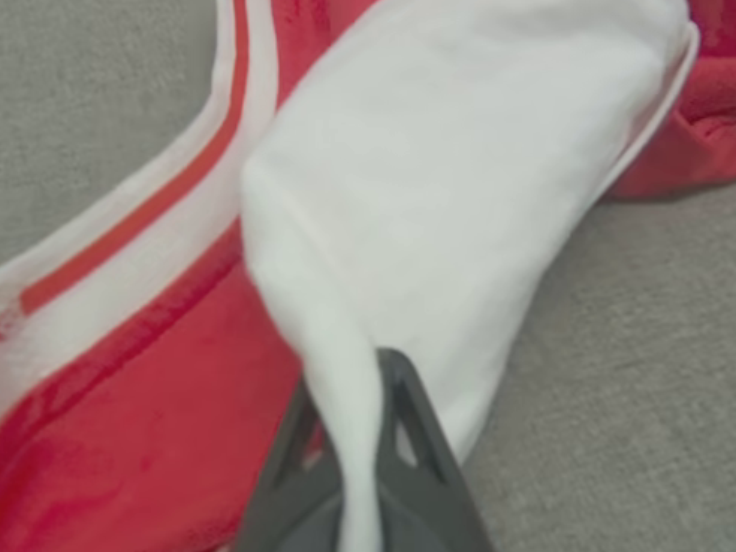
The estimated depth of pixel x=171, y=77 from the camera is 19.7 cm.
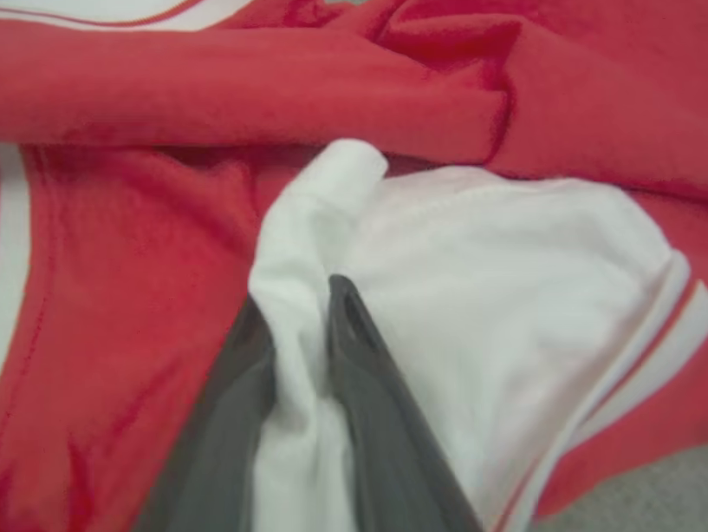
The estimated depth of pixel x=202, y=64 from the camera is 10.5 cm.
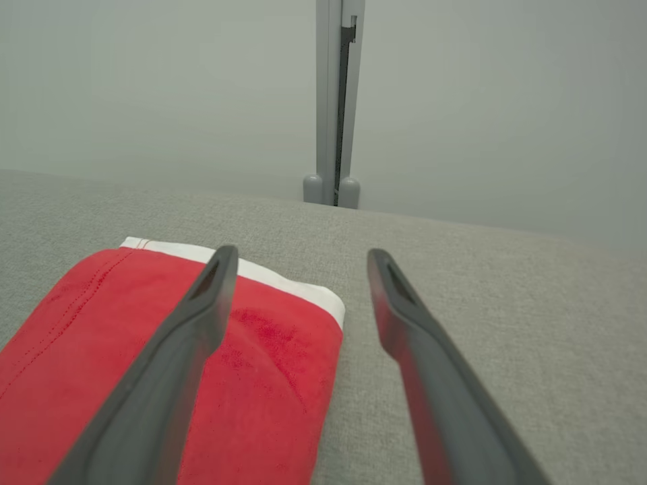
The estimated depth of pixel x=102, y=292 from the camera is 17.1 cm.
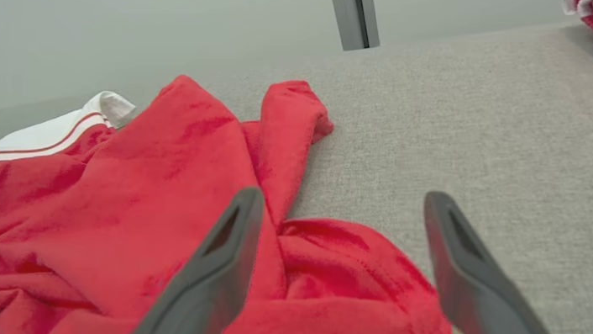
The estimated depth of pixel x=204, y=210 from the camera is 20.9 cm.
